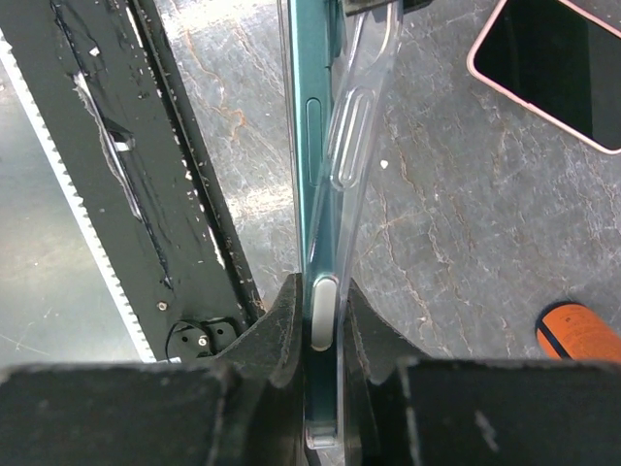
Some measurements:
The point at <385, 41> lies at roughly 3.1 in from the camera.
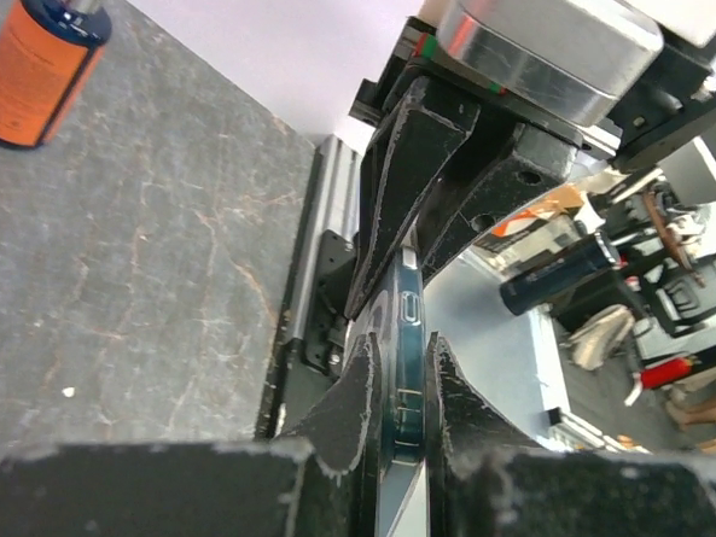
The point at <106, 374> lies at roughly 16.4 in from the camera.
